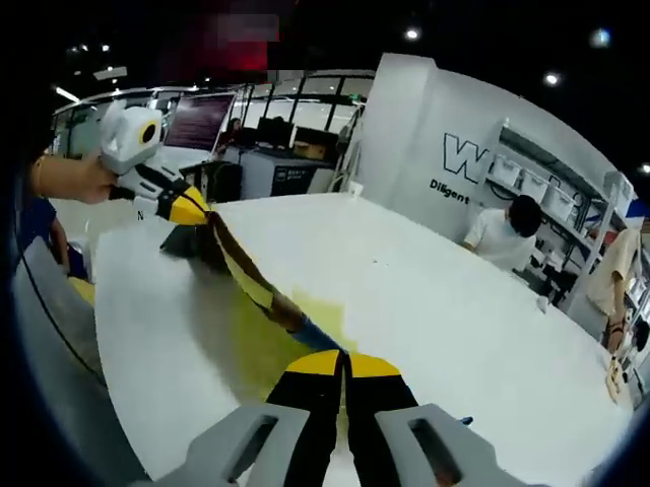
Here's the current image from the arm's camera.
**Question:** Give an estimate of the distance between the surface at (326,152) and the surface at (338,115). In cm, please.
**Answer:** They're about 136.8 cm apart.

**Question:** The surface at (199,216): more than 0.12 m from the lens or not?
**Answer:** yep

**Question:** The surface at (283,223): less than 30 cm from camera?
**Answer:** nope

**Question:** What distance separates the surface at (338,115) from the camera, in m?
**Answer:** Roughly 3.194 m from the viewpoint.

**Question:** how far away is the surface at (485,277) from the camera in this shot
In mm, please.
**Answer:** Approximately 666 mm.

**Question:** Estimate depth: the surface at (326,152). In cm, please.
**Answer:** 248.3 cm.

